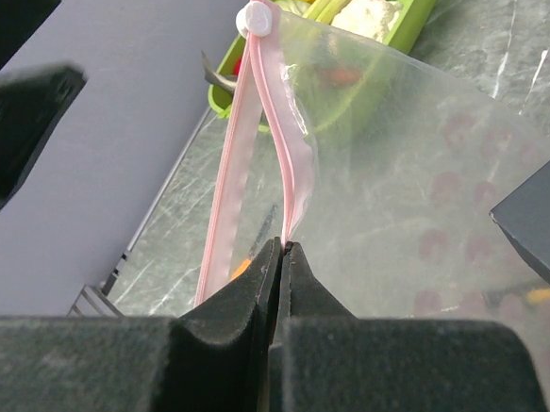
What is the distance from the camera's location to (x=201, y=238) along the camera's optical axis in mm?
640

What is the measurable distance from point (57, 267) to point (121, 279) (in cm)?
11.1

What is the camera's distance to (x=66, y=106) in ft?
0.712

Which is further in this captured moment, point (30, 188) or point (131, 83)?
point (131, 83)

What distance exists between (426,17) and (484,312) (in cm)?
42.3

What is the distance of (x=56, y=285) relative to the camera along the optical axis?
72.6cm

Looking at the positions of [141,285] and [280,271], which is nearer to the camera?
[280,271]

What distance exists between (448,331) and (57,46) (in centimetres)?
72.1

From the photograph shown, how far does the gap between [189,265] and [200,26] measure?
0.444m

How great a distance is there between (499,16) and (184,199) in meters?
0.532

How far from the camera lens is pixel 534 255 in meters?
0.138

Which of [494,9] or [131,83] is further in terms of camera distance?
[131,83]

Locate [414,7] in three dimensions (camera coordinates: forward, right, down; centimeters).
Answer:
(48.6, 17.1, -24.4)

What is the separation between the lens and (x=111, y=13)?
657 millimetres

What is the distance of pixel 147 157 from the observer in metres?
0.768

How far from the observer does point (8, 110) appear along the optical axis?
0.666ft

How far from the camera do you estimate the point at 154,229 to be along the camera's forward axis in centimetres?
71.8

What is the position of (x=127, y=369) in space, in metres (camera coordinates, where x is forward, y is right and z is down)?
(0.032, -0.011, 0.012)

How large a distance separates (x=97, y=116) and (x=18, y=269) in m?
0.276

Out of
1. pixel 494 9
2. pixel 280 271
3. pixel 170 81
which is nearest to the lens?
pixel 280 271

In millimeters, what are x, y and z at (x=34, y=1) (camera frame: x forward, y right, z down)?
(258, -149, -127)

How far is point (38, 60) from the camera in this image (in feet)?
1.998

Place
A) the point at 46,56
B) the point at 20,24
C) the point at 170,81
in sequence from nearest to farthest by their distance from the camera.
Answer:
the point at 20,24
the point at 46,56
the point at 170,81
